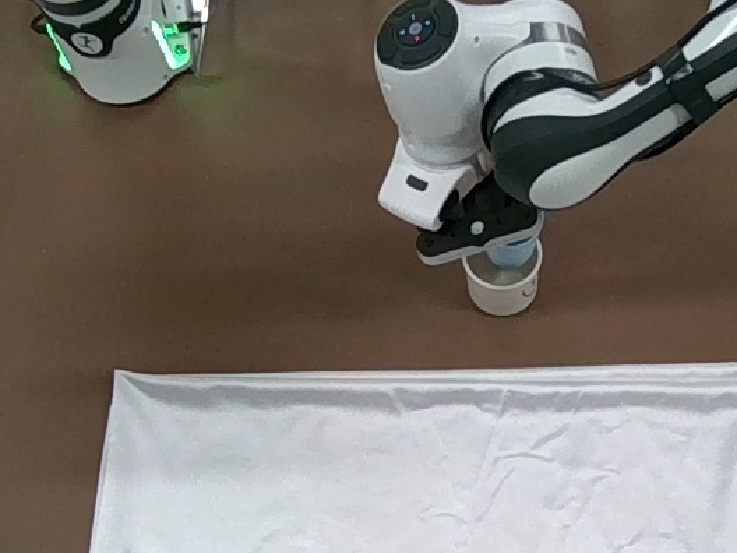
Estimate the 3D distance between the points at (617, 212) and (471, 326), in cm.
25.1
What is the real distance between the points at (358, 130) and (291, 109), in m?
0.102
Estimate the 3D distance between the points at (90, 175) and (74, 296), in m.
0.179
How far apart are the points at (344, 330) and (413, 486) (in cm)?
22.4
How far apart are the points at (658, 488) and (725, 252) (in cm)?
32.9
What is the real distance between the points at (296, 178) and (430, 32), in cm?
57.5
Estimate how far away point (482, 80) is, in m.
0.751
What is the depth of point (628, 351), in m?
1.129
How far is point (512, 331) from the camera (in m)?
1.143
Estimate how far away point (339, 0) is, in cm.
133.0
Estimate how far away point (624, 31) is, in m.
1.289
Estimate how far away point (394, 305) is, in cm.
116.2
